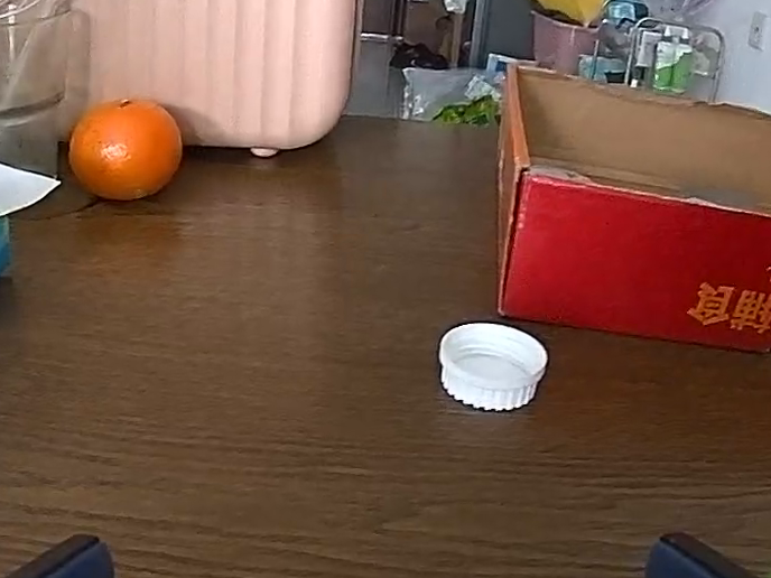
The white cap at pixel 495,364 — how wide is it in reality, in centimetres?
Roughly 4.0 centimetres.
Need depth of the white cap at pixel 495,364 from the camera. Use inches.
Roughly 12.5 inches.
